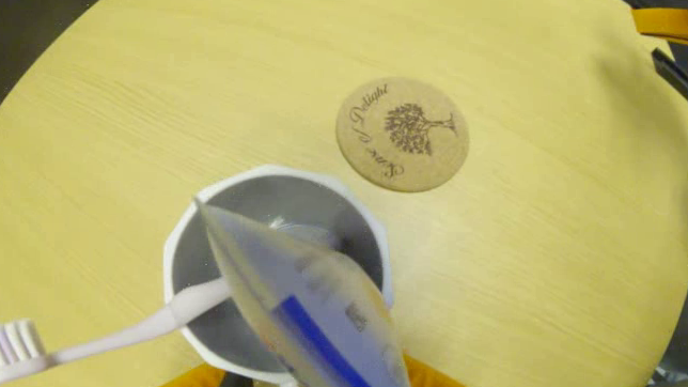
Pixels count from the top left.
How far does the spot at pixel (418, 316) lie from the point of view of this shot (cm)? Number only.
Answer:
18.0
Please estimate how far the spot at pixel (84, 246) lies from the spot at pixel (536, 247). Measure in cm. Number only.
Answer:
31.1
Is the camera more than 33 centimetres away from the spot at pixel (536, 247)? Write 1 for yes and 0 for no.
Answer:
0
